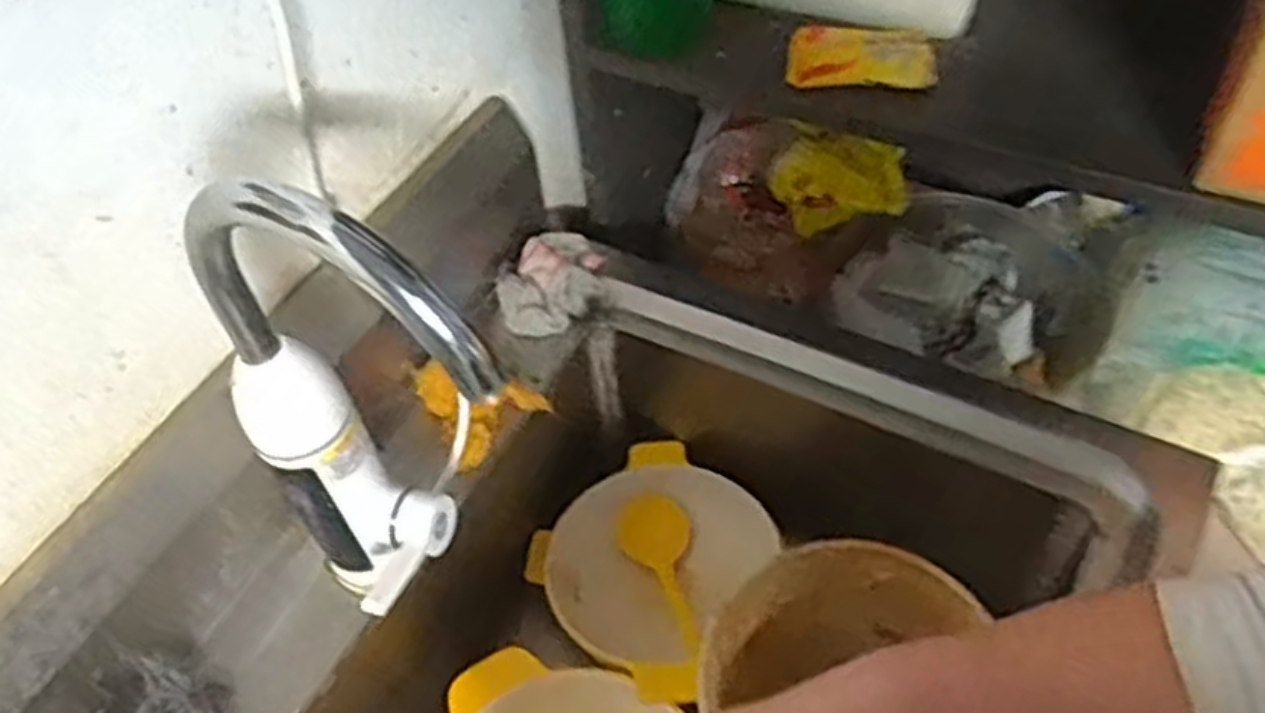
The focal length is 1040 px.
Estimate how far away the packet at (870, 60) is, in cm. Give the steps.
Opposite edges: (786, 56), (937, 58)
Actual span ~ 11.4 cm
Span in pixels = sqrt((937 - 786)**2 + (58 - 56)**2) = 151 px
Distance from the camera = focal length * actual span / span in pixels = 1040 * 11.4 / 151 = 78.5 cm
